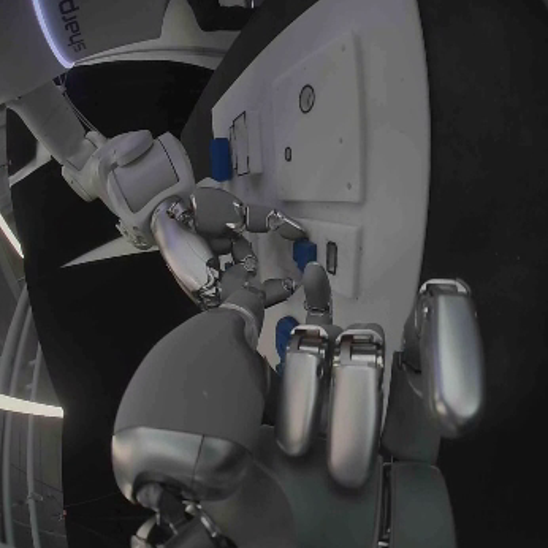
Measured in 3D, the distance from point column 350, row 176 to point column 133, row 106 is 160.6 centimetres.
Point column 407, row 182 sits 12.5 centimetres from the camera.
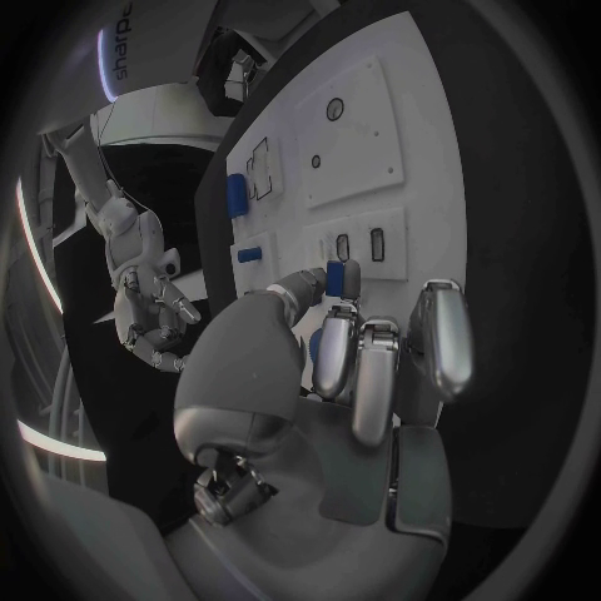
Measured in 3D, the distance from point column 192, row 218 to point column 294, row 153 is 145.3 centimetres.
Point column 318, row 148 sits 15.1 centimetres from the camera.
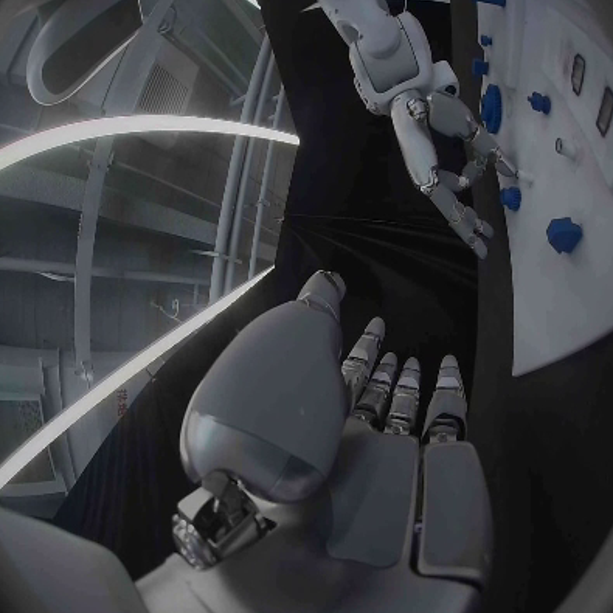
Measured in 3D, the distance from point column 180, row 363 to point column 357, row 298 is 92.7 centimetres.
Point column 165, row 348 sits 136.6 centimetres from the camera.
